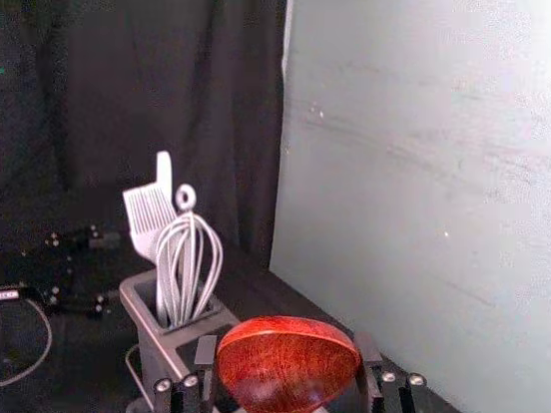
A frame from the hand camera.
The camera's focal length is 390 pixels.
Depth check: is point column 475, row 314 in front of point column 234, row 93 from the camera's point of view? Write 1 for yes and 0 for no.
1
What's the range from the camera to point column 348, row 234?
about 87.8cm
Is point column 423, row 66 less than 40cm out from the lens? Write 1 for yes and 0 for no.
0
Depth to point column 345, row 198, please.
about 85.9cm
which one is more distant point column 64, row 286 or point column 371, row 108
point column 371, row 108
What is the true 3D distance from point column 371, row 108 to point column 234, row 93?
about 30.4cm
